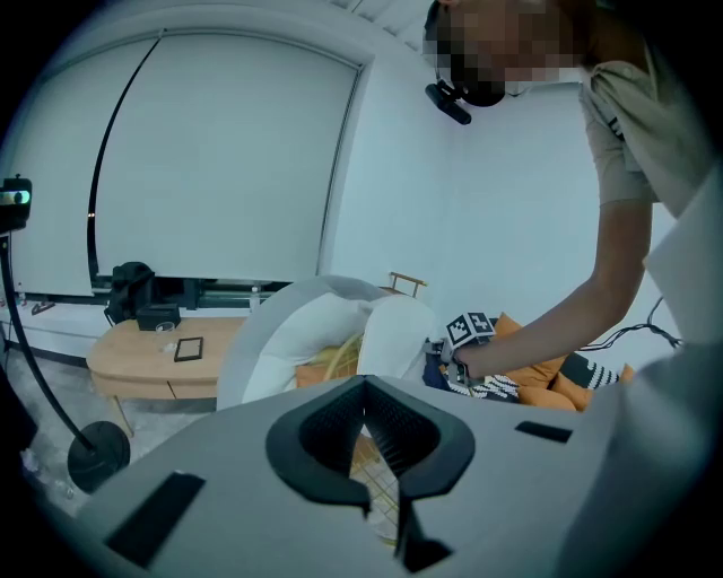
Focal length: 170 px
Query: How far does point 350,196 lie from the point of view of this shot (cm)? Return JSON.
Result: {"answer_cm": 103.1}
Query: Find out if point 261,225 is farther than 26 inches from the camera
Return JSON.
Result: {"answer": true}
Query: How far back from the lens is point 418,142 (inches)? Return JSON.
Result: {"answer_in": 44.9}
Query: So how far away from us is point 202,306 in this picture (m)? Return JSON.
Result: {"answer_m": 0.916}
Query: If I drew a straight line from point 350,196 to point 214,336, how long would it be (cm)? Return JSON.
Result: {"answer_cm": 109.9}
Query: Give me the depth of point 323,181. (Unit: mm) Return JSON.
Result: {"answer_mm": 1075}
